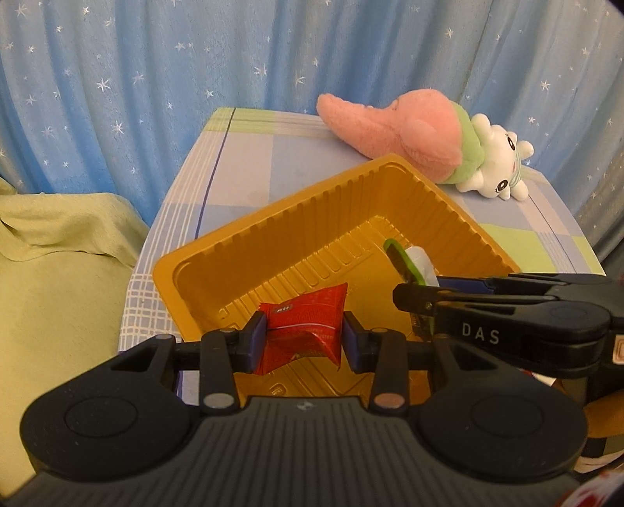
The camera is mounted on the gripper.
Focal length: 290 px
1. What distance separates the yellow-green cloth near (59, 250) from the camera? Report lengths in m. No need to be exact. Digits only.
0.61
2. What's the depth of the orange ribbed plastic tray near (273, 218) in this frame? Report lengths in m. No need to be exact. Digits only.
0.23
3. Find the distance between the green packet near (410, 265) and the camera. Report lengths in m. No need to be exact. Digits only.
0.19
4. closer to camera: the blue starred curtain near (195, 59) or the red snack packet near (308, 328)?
red snack packet
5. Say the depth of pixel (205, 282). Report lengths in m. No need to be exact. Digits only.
0.22
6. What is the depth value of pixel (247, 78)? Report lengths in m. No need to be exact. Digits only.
0.48
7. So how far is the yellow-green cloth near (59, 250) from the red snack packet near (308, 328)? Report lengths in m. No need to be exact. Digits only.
0.85
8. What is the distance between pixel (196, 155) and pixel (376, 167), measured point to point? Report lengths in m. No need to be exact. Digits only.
0.25
